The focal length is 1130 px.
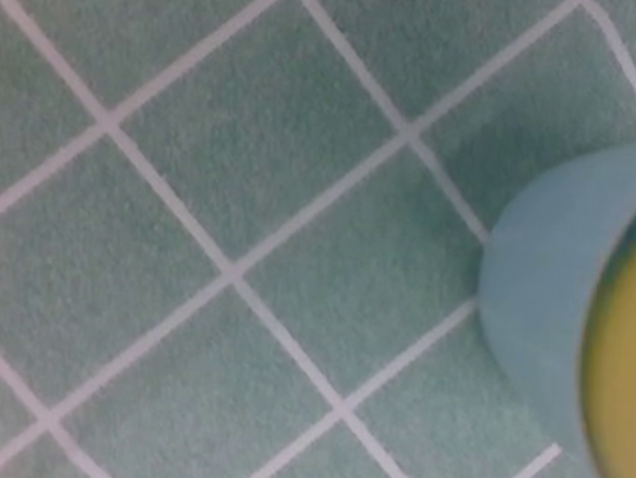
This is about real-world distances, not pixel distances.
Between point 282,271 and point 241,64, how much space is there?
0.044 meters

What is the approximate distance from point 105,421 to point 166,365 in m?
0.017

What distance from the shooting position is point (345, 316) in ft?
0.792

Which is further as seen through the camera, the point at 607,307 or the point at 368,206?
the point at 368,206

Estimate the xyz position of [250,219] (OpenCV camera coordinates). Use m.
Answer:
(-0.014, -0.004, 0.237)

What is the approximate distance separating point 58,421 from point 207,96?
7.4 centimetres

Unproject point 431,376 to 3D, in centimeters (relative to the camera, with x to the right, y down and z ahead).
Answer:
(2.5, 3.0, 24.5)

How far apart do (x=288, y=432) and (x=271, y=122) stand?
0.066 metres

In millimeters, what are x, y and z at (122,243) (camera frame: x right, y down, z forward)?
(-40, 1, 235)

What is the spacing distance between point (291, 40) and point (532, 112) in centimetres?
5.4

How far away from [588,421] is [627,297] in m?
0.020

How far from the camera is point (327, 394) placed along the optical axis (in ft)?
0.796

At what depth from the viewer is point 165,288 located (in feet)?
0.776

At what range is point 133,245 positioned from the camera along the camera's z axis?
0.771 ft

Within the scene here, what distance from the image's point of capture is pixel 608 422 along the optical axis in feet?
0.491

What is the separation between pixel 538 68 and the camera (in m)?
0.242

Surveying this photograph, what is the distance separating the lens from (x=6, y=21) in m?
0.230

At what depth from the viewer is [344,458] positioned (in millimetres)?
244

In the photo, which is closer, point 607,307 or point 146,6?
point 607,307

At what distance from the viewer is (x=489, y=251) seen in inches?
9.28
